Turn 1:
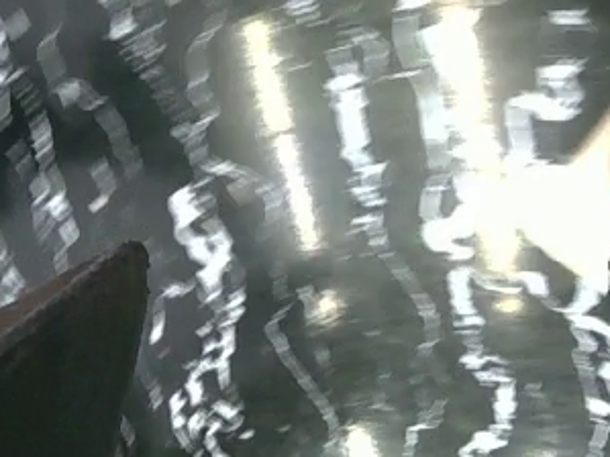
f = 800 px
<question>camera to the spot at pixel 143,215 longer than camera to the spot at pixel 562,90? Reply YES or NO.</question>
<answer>YES.</answer>
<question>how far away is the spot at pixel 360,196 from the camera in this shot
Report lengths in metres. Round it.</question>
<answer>0.33 meters.</answer>
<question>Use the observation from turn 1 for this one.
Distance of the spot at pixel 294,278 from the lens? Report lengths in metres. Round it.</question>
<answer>0.37 meters.</answer>
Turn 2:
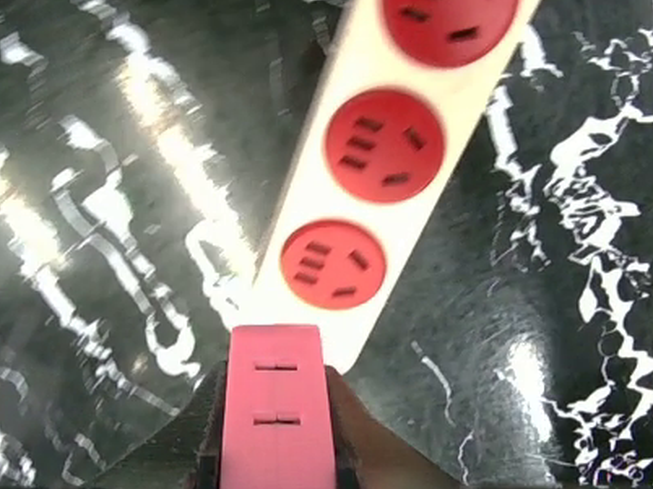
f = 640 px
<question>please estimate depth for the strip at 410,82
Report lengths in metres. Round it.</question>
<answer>0.19 meters.</answer>
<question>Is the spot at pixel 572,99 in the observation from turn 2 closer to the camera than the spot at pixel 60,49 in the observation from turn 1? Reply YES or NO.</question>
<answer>YES.</answer>
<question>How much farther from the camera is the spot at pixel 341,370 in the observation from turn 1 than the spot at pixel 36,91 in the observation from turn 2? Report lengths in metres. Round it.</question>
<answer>0.16 meters.</answer>
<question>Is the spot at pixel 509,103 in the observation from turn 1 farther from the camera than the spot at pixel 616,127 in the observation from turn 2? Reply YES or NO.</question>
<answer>YES.</answer>
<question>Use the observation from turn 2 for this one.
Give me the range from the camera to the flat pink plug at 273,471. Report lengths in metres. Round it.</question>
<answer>0.09 meters.</answer>
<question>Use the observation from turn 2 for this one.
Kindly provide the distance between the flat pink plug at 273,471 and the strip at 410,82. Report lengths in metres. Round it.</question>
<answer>0.13 meters.</answer>
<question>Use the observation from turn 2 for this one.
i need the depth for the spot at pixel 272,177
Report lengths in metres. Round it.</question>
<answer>0.24 meters.</answer>
